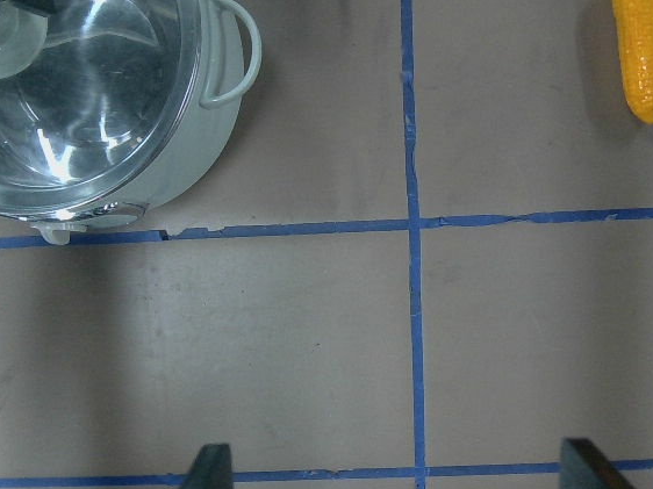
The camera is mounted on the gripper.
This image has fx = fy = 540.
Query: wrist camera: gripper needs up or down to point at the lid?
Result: Up.
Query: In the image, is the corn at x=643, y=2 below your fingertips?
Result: No.
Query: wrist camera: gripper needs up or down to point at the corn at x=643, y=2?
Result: Up.
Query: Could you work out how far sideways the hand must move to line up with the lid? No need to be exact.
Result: Left: 0.22 m.
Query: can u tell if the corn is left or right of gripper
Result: Right.
